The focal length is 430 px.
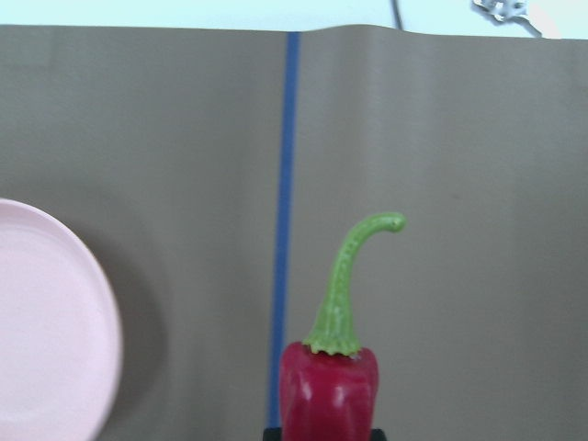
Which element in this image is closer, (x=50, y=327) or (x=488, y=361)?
(x=488, y=361)

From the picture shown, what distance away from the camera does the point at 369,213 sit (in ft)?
0.997

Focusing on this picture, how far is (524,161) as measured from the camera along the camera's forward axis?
11.85 inches

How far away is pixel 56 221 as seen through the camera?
0.297 meters

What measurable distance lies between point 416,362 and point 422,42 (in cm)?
23.1

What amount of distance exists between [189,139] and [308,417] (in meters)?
0.245

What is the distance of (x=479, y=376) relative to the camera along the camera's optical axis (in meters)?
0.285

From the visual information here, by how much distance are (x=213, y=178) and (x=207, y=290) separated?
8.2 centimetres

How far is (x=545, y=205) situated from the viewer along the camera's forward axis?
0.296 metres

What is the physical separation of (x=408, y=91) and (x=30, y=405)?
36.1 centimetres

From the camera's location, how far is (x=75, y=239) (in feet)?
0.981

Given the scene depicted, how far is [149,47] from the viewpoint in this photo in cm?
32.8

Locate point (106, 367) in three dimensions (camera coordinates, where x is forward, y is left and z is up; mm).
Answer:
(309, 136, -105)

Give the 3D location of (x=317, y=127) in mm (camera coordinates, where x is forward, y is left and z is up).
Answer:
(313, -17, 70)

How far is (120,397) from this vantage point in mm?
310

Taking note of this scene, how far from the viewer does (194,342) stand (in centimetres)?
30.7

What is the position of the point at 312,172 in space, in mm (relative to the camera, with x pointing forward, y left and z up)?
(309, -14, 36)

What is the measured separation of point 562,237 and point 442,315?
3.86 inches

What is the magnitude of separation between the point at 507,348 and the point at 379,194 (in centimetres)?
13.4

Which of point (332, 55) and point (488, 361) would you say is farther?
point (332, 55)
